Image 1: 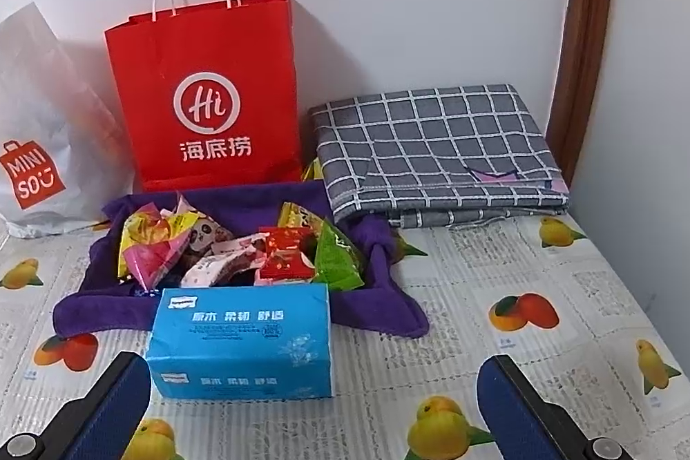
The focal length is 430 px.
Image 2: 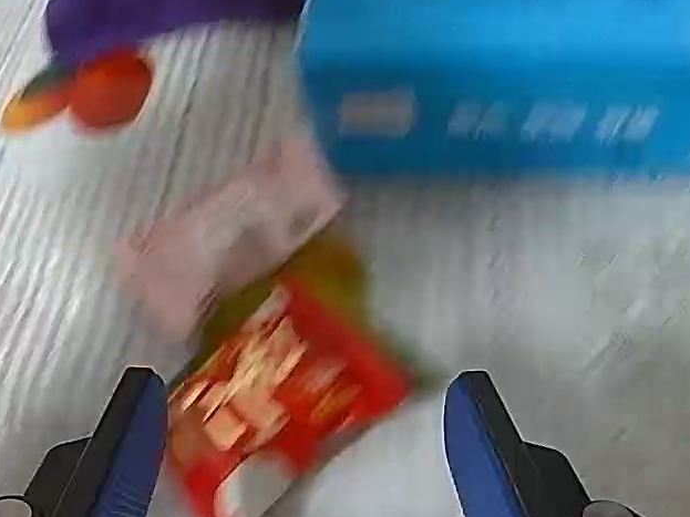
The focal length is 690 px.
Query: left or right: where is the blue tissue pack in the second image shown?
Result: Right.
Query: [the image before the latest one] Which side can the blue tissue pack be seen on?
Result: Left.
